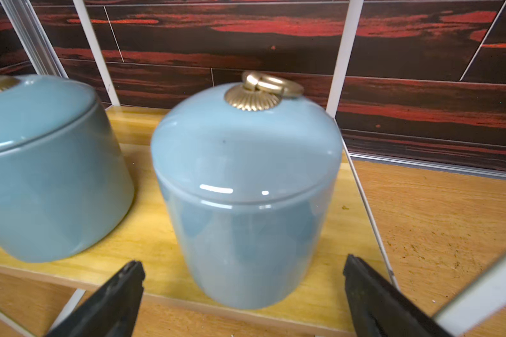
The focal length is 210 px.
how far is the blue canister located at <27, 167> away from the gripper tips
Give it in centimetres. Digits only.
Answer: 10.3
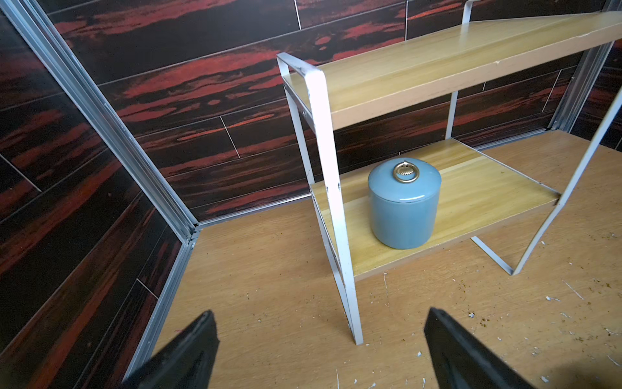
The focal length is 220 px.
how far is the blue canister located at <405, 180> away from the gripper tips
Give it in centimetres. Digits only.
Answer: 15.8
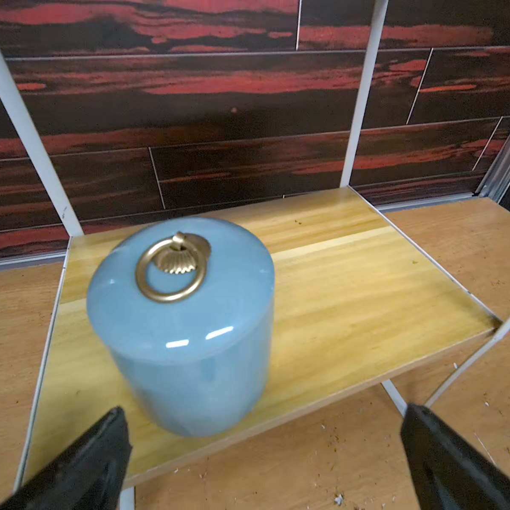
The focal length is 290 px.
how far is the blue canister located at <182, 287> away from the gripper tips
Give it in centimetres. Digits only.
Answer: 4.9
